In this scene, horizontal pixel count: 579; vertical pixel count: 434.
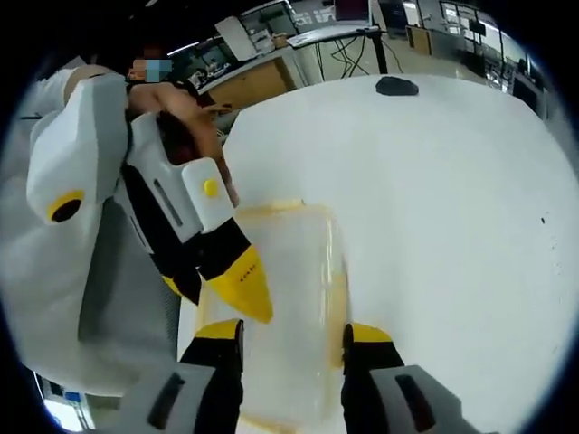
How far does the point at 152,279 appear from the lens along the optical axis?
24.8cm

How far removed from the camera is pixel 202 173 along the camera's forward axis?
7.2 centimetres

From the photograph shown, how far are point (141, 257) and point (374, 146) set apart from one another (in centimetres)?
41.3

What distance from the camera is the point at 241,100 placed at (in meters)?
1.495

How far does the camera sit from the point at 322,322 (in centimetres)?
17.2

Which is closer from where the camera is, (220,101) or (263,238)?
(263,238)

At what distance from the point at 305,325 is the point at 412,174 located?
0.225 m

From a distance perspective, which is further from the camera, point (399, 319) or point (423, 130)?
point (423, 130)

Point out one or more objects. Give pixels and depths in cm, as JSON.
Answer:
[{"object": "side latch", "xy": [337, 298], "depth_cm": 17.8}, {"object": "black mouse", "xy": [395, 86], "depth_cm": 27.9}]

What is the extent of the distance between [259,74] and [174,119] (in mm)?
1773

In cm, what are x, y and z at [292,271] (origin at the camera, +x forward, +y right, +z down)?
(20.9, 0.2, 4.6)

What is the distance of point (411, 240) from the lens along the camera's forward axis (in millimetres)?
175

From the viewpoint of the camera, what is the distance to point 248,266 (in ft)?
0.310

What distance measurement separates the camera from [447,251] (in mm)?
152

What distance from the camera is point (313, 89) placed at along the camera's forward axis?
40.9 cm

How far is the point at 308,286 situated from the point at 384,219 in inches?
4.44

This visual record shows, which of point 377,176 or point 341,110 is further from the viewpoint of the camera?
point 341,110

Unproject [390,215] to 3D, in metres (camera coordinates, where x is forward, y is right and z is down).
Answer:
(0.195, 0.113, -0.017)
